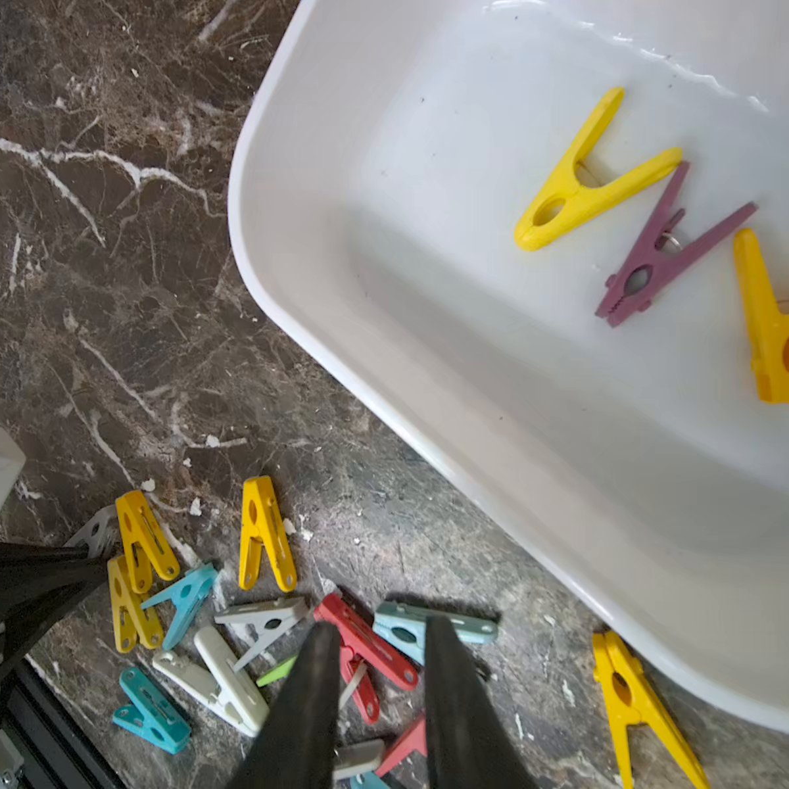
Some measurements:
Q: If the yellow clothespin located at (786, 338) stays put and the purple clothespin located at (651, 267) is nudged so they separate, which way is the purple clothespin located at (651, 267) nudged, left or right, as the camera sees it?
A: Left
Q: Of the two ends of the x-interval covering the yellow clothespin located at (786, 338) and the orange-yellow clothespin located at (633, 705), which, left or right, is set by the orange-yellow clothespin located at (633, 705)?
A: Left
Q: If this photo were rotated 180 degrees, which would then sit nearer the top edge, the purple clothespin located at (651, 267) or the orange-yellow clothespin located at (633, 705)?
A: The orange-yellow clothespin
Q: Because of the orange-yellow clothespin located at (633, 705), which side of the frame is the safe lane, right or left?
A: Left
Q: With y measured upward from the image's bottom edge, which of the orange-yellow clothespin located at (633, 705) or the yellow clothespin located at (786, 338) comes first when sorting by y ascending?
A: The orange-yellow clothespin
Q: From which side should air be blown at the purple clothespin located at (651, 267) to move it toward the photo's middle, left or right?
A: Right
